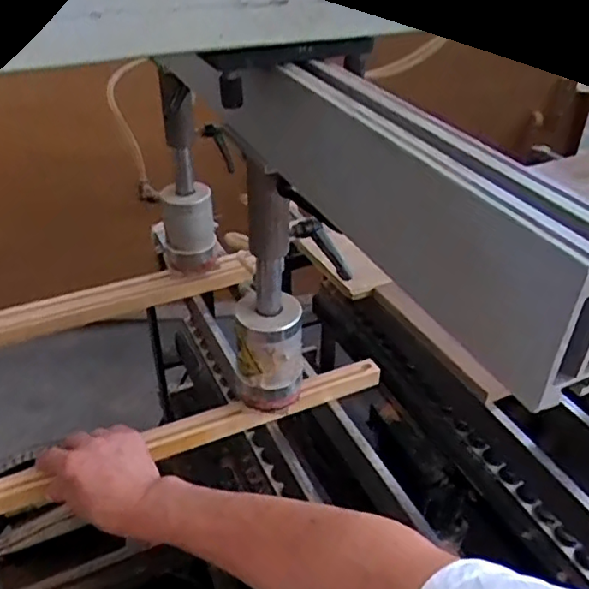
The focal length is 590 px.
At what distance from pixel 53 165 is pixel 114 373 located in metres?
0.832

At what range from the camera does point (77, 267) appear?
7.241ft

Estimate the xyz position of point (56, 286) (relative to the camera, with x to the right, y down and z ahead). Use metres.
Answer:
(-0.922, -0.032, 2.306)

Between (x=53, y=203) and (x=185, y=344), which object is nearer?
(x=185, y=344)

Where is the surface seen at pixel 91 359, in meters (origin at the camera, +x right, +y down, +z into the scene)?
(-0.785, 0.250, 2.296)

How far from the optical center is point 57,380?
2267 mm

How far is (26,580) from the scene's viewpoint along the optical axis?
62.60 inches

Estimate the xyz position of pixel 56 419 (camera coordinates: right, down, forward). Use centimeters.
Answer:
(-91.7, 48.3, 228.7)

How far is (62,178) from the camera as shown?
78.80 inches

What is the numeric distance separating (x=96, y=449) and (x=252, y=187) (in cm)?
27.6

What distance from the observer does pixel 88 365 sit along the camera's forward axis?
2301 mm

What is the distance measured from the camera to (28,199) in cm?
211.5

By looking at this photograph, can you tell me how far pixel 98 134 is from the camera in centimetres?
182.3

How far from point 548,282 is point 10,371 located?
2.266 m

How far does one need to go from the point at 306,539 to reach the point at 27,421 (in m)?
2.113

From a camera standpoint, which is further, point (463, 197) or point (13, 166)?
point (13, 166)

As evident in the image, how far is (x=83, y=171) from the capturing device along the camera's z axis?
1937 millimetres

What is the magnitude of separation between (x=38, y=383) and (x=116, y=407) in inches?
12.71

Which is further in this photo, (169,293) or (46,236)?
(46,236)

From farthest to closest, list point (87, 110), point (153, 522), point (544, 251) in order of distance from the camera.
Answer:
point (87, 110)
point (153, 522)
point (544, 251)

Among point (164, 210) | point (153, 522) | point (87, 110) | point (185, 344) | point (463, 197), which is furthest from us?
point (87, 110)

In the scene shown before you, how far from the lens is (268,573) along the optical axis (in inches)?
16.95

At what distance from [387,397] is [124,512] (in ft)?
1.754
